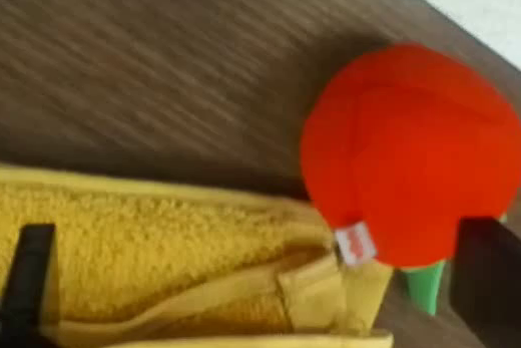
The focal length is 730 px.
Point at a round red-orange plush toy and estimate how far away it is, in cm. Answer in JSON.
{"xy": [416, 149], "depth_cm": 17.8}
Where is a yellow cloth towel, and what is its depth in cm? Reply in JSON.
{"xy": [155, 236], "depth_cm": 20.6}
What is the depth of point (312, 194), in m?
0.193
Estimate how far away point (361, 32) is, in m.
0.195
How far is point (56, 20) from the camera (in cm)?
19.0
